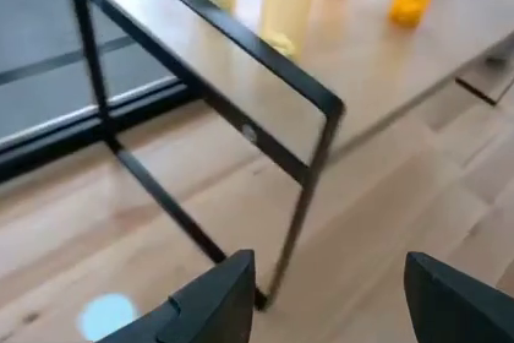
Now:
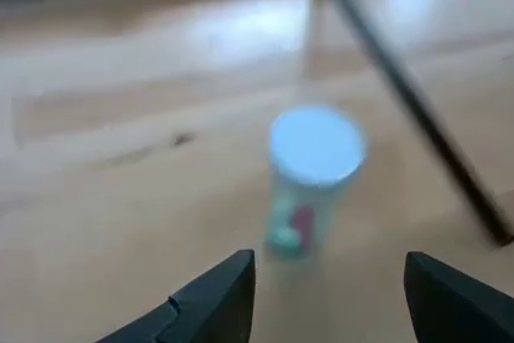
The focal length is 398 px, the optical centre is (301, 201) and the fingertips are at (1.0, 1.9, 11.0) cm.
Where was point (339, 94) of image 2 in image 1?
[142, 241]
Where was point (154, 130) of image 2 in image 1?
[7, 318]
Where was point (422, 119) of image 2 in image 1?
[204, 240]
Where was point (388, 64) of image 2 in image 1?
[171, 207]
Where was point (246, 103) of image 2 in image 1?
[77, 271]
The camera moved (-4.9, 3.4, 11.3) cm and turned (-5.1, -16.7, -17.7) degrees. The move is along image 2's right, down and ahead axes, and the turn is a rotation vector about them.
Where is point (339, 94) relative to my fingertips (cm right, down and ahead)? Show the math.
Same point in image 1: (142, 241)
Lens distortion: small
Without the rotation = (142, 241) rotated by (5.1, 16.7, 17.7) degrees = (265, 175)
Shift in y = 175 - 94 = 81 px
Pixels from centre = 175 - 201 = -26 px
Depth = (focal length × move down - pixels from centre × move ahead) / shift = (398 × 3.4 - (-26) × 11.3) / 81 = (1353.2 - (-293.8)) / 81 = 1647 / 81 = 20.3 cm
Right of the camera = (x - centre x) × depth / focal length = (339 - 301) × 20.3 / 398 = 1.9 cm
Down from the camera = (y - centre y) × depth / focal length = (94 - 201) × 20.3 / 398 = -5.5 cm
From the fingertips = (right, down, depth) - fingertips = (1.9, -5.5, 20.3) - (1.0, 1.9, 11.0) = (0.9, -7.4, 9.3) cm
Between the fingers? no
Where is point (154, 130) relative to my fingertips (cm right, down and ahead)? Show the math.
Same point in image 1: (7, 318)
Lens distortion: small
Without the rotation = (7, 318) rotated by (5.1, 16.7, 17.7) degrees = (147, 203)
Shift in y = 203 - 130 = 73 px
Pixels from centre = 203 - 201 = 2 px
Depth = (focal length × move down - pixels from centre × move ahead) / shift = (398 × 3.4 - 2 × 11.3) / 73 = (1353.2 - 22.6) / 73 = 1330.6 / 73 = 18.2 cm
Right of the camera = (x - centre x) × depth / focal length = (154 - 301) × 18.2 / 398 = -6.7 cm
Down from the camera = (y - centre y) × depth / focal length = (130 - 201) × 18.2 / 398 = -3.2 cm
From the fingertips = (right, down, depth) - fingertips = (-6.7, -3.2, 18.2) - (1.0, 1.9, 11.0) = (-7.7, -5.1, 7.2) cm
Between the fingers? no
